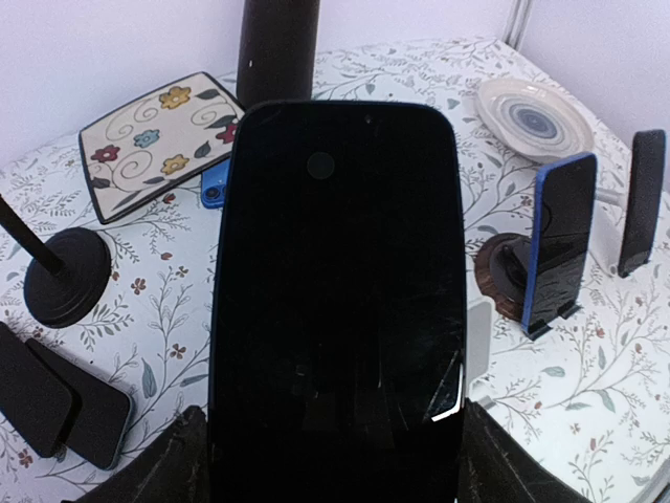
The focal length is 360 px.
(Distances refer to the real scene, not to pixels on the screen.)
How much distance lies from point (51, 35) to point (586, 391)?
0.728 metres

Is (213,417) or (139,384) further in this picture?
(139,384)

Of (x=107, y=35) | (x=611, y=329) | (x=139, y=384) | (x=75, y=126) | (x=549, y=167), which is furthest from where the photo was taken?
(x=75, y=126)

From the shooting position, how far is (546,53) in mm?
559

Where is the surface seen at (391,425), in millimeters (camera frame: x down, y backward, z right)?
(47, -85, 16)

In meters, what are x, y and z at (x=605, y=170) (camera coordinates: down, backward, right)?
(-0.108, -0.398, 0.390)

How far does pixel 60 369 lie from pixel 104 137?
31.1 cm

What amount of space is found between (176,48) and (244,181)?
0.464 metres

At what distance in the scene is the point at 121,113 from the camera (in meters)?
0.427

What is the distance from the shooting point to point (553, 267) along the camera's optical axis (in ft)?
0.777

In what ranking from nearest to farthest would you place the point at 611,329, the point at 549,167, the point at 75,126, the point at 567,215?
1. the point at 549,167
2. the point at 567,215
3. the point at 611,329
4. the point at 75,126

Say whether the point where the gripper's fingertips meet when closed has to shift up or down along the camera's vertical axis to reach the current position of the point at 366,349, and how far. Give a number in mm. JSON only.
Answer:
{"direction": "up", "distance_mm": 25}

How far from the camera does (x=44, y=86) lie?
362 mm

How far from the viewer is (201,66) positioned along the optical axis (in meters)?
0.467

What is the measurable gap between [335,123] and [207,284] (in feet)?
0.780

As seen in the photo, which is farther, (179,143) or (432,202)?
(179,143)

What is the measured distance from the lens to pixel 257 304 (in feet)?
0.305

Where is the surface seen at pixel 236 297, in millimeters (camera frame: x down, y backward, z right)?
(14, -93, -26)

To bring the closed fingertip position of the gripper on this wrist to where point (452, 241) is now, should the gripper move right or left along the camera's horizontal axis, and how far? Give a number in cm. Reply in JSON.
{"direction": "right", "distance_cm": 3.4}

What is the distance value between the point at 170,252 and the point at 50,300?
0.442ft

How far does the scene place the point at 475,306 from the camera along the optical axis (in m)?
0.194

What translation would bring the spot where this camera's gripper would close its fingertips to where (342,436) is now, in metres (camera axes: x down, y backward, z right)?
(-0.002, 0.009, 0.003)

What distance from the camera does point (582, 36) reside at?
46.3 cm

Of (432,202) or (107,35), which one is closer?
(432,202)

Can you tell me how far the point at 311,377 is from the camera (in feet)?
0.290

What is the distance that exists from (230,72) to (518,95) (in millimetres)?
443

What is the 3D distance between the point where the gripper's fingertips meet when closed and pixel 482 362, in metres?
0.158
